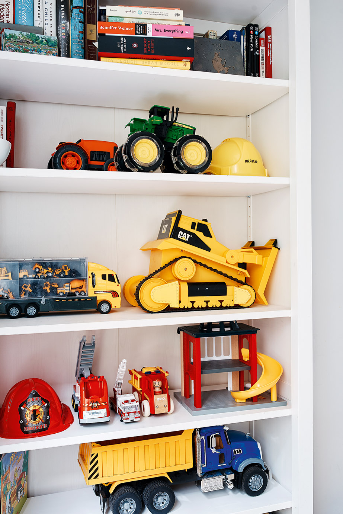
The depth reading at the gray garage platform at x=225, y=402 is 5.2 ft.
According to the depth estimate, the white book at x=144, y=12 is 4.8 ft from the camera.
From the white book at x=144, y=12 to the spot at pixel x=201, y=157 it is 1.2 ft.
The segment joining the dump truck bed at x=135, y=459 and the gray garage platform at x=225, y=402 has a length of 0.9 ft.
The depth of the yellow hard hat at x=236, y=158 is 5.3 ft.
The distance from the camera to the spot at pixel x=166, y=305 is 5.1 ft.
